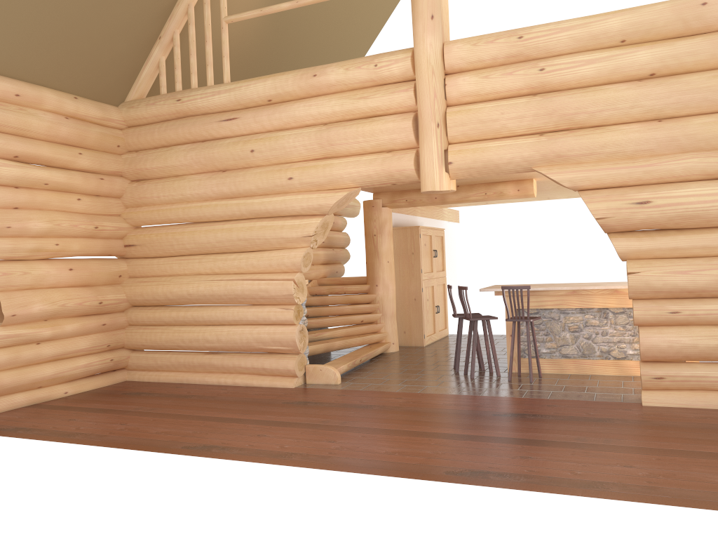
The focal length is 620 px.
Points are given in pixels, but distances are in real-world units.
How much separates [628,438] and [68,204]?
790cm

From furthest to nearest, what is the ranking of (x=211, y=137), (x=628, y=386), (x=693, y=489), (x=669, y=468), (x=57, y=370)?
(x=211, y=137) → (x=57, y=370) → (x=628, y=386) → (x=669, y=468) → (x=693, y=489)

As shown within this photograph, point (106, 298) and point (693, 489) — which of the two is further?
point (106, 298)

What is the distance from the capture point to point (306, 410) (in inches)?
291

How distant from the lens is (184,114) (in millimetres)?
9596

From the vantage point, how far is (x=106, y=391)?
30.0 feet

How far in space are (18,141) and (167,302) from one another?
304 centimetres

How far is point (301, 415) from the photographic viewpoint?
7.19m

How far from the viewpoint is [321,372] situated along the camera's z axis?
29.4ft

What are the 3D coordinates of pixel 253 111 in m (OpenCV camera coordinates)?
(-1.54, -2.29, 9.05)

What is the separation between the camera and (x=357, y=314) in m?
11.7

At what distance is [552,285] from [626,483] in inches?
192

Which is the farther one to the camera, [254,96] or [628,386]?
[254,96]

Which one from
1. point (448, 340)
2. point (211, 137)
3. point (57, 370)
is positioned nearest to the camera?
point (57, 370)

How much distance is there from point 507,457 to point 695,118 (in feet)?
14.1

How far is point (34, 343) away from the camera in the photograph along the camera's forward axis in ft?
28.1

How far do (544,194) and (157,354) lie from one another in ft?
28.7

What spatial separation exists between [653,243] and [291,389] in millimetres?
5003

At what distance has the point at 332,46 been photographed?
13.5m

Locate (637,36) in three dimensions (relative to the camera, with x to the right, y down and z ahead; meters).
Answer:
(3.15, -2.64, 7.03)

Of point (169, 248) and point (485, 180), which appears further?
point (485, 180)

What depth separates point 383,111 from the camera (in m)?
8.31

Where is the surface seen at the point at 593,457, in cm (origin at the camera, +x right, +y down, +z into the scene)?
(199, 159, 527)
